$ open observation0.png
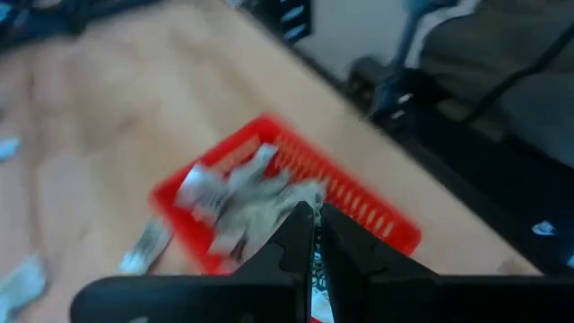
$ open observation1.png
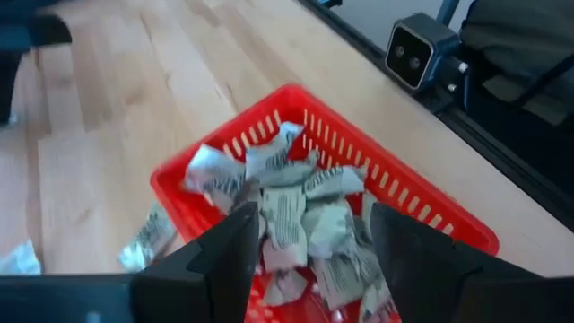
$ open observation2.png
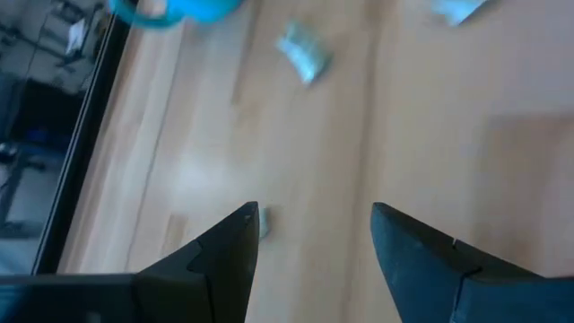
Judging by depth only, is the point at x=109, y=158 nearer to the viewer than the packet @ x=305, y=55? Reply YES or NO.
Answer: NO
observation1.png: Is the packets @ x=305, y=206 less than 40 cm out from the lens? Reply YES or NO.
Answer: YES
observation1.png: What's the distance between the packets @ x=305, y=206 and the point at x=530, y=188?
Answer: 15.7 cm
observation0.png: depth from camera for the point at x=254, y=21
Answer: 44.4 cm
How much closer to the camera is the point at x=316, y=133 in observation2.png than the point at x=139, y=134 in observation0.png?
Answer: 13.0 cm
